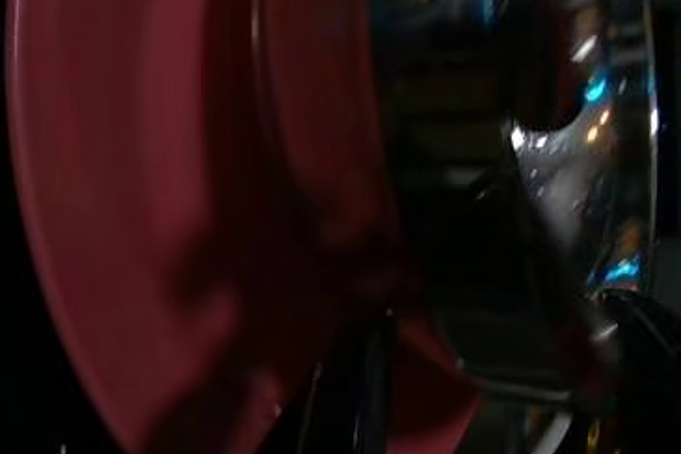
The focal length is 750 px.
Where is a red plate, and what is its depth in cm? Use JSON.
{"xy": [205, 190], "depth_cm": 14.3}
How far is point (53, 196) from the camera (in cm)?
9.7
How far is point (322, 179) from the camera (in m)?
0.118
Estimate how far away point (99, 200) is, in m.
0.108
